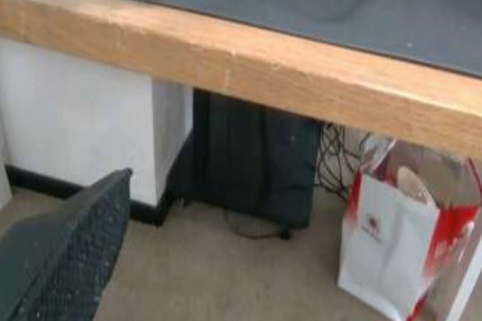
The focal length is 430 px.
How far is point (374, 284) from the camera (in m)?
1.177
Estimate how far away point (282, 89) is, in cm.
24.7
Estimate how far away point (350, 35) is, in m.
0.278
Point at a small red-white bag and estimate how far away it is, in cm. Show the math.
Location: (417, 196)
Edge pixels: (346, 213), (462, 251)
Apparent size = √((462 − 346)² + (251 − 213)²) = 122 px
Actual size ≈ 30.5 cm
Depth = focal length × actual size / apparent size = 430 × 30.5 / 122 = 107.5 cm
